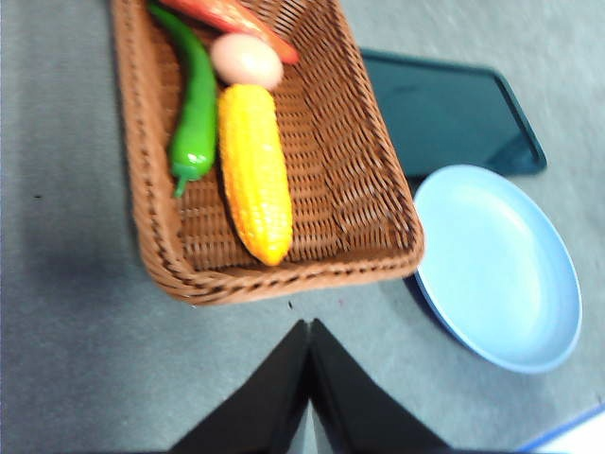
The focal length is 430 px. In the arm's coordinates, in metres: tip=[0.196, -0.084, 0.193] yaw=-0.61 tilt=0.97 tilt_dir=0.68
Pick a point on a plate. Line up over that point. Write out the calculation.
Plate: at (496, 266)
Spot straight below the gripper: (203, 418)
Error right in the picture ≈ 0.270 m
Error up in the picture ≈ 0.152 m
Picture right, in the arm's axes = (cos(yaw), sin(yaw)) = (cos(-0.61), sin(-0.61)) = (0.820, -0.573)
Picture up, in the arm's axes = (-sin(yaw), cos(yaw)) = (0.573, 0.820)
Move = error right × picture right + error up × picture up = 0.270 × (0.820, -0.573) + 0.152 × (0.573, 0.820) = (0.308, -0.030) m
Target = tip + move = (0.196, -0.084) + (0.308, -0.030) = (0.504, -0.114) m
Distance to move = √(0.308² + (-0.030)²) = 0.309 m
Lined up to begin with (within 0.02 m)? 0.309 ≥ 0.02, so no
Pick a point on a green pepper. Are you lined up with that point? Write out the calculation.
Green pepper: at (196, 108)
Spot straight below the gripper: (203, 418)
Error right in the picture ≈ -0.040 m
Error up in the picture ≈ 0.194 m
Picture right, in the arm's axes = (cos(yaw), sin(yaw)) = (cos(-0.61), sin(-0.61)) = (0.820, -0.573)
Picture up, in the arm's axes = (-sin(yaw), cos(yaw)) = (0.573, 0.820)
Move = error right × picture right + error up × picture up = -0.040 × (0.820, -0.573) + 0.194 × (0.573, 0.820) = (0.078, 0.182) m
Target = tip + move = (0.196, -0.084) + (0.078, 0.182) = (0.274, 0.098) m
Distance to move = √(0.078² + 0.182²) = 0.198 m
Lined up (within 0.02 m)? 0.198 ≥ 0.02, so no
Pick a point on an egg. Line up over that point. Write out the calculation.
Egg: at (248, 61)
Spot straight below the gripper: (203, 418)
Error right in the picture ≈ -0.008 m (measured in the arm's xy plane; from this camera angle, the point appears right of the landing spot)
Error up in the picture ≈ 0.252 m
Picture right, in the arm's axes = (cos(yaw), sin(yaw)) = (cos(-0.61), sin(-0.61)) = (0.820, -0.573)
Picture up, in the arm's axes = (-sin(yaw), cos(yaw)) = (0.573, 0.820)
Move = error right × picture right + error up × picture up = -0.008 × (0.820, -0.573) + 0.252 × (0.573, 0.820) = (0.138, 0.211) m
Target = tip + move = (0.196, -0.084) + (0.138, 0.211) = (0.334, 0.127) m
Distance to move = √(0.138² + 0.211²) = 0.252 m
Lined up to begin with (within 0.02 m)? 0.252 ≥ 0.02, so no
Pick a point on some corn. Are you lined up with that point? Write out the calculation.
Corn: at (253, 170)
Spot straight below the gripper: (203, 418)
Error right in the picture ≈ 0.004 m
Error up in the picture ≈ 0.146 m
Picture right, in the arm's axes = (cos(yaw), sin(yaw)) = (cos(-0.61), sin(-0.61)) = (0.820, -0.573)
Picture up, in the arm's axes = (-sin(yaw), cos(yaw)) = (0.573, 0.820)
Move = error right × picture right + error up × picture up = 0.004 × (0.820, -0.573) + 0.146 × (0.573, 0.820) = (0.087, 0.117) m
Target = tip + move = (0.196, -0.084) + (0.087, 0.117) = (0.283, 0.033) m
Distance to move = √(0.087² + 0.117²) = 0.146 m
Lined up (within 0.02 m)? 0.146 ≥ 0.02, so no
